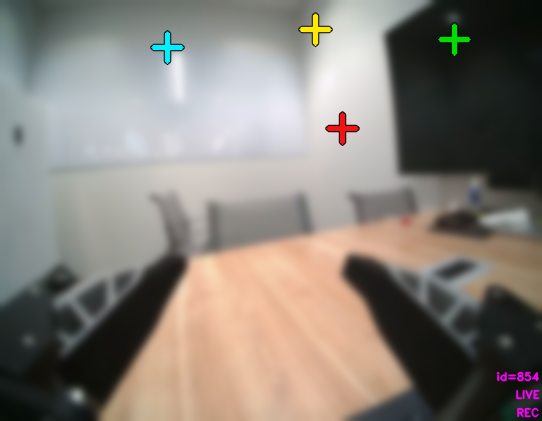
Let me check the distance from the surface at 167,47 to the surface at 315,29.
161 cm
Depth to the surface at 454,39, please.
99 cm
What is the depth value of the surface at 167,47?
227 cm
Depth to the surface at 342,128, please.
222 cm
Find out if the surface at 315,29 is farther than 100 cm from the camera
yes
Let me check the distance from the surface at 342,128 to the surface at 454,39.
127 cm
